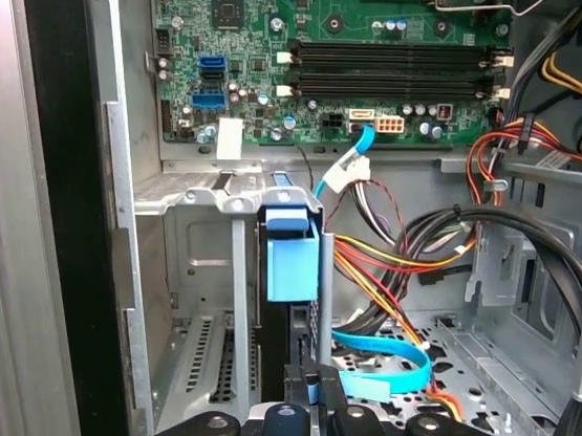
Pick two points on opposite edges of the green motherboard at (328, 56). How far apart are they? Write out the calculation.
Actual size: about 22.6 cm
Opposite edges: (157, 56), (492, 56)
Size in pixels = 492 - 157 = 335 px
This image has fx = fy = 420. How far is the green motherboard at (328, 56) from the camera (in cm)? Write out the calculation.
Distance from the camera = focal length * actual size / size in pixels = 420 * 22.6 / 335 = 28.3 cm
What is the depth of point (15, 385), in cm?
34.8
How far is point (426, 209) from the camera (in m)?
0.33
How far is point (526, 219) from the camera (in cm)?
24.7
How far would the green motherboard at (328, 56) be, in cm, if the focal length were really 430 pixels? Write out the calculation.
Distance from the camera = focal length * actual size / size in pixels = 430 * 22.6 / 335 = 29.0 cm
